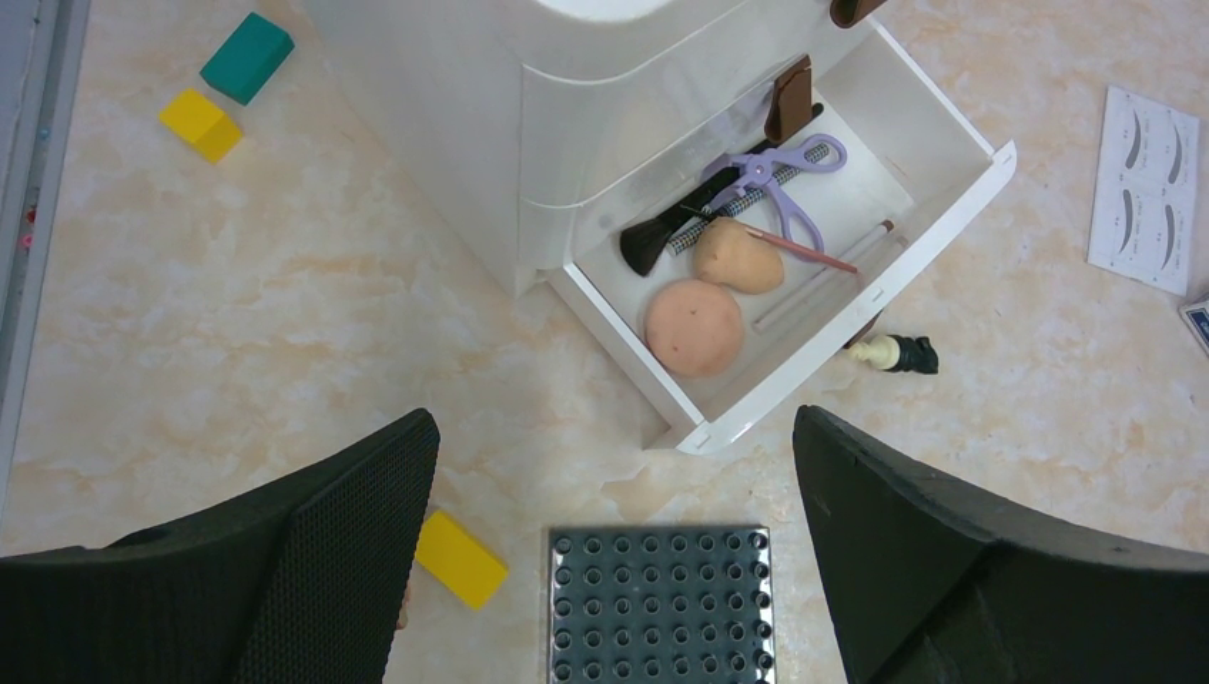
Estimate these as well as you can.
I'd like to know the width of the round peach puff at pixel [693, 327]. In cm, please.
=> Approx. 6.0 cm
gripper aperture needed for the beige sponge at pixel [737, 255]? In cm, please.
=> Approx. 3.5 cm
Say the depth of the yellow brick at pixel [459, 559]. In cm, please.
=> Approx. 31.2 cm
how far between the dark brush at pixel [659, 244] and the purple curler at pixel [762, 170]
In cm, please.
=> Approx. 8.0 cm
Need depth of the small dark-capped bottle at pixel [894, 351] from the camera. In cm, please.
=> Approx. 37.5 cm
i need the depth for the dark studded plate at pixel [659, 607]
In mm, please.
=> Approx. 337 mm
